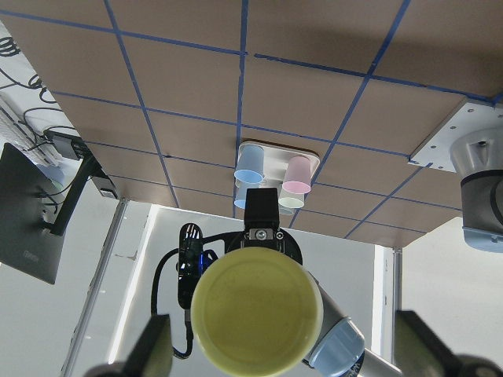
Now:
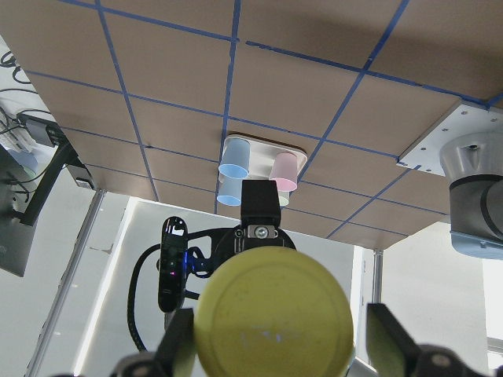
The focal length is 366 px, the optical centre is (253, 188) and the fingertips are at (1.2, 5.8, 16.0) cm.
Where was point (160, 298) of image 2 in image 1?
[180, 297]
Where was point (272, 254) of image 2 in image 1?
[255, 252]
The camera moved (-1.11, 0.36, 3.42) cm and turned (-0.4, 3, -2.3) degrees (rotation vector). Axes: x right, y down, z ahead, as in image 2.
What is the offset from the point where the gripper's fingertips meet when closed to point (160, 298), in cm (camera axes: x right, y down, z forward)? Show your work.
Same point in image 1: (180, 297)
Lens distortion: small
With the camera's turn undone = (180, 297) rotated by (0.4, -3, 2.3) degrees = (156, 292)
Parallax in y = 292 - 298 = -6 px, too small to triangulate
Depth by eye ≈ 36.0 cm
Right of the camera = (x - centre x) · depth / focal length = (160 - 253) · 36.0 / 366 = -9.1 cm
Down from the camera = (y - centre y) · depth / focal length = (298 - 188) · 36.0 / 366 = 10.8 cm
From the fingertips = (right, down, depth) - fingertips = (-9.1, 10.8, 36.0) - (1.2, 5.8, 16.0) = (-10.3, 5.0, 20.0) cm
Between the fingers? no
